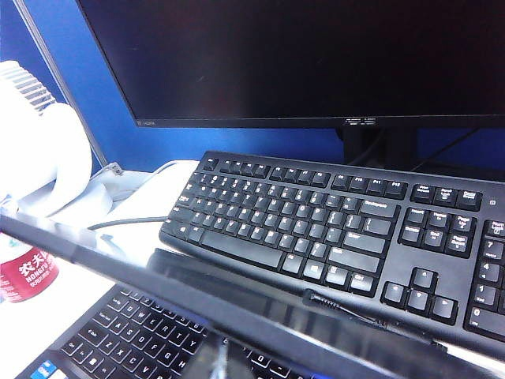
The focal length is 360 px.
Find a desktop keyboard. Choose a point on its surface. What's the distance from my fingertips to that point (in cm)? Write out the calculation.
Where the fingertips would meet: pixel (223, 328), depth ≈ 9.6 cm
Desktop keyboard: pixel (402, 248), depth ≈ 32.5 cm
Ahead = object depth - fingertip depth = 32.5 - 9.6 = 22.9 cm
Right of the fingertips ≈ 14.0 cm
Down from the fingertips ≈ 1.7 cm
Straight-line distance = sqrt(ahead^2 + right^2 + down^2) = sqrt(22.9^2 + 14.0^2 + 1.7^2) = 26.9 cm
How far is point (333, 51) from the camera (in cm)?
30.0
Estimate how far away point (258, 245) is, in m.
0.389
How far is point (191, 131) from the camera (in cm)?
65.5
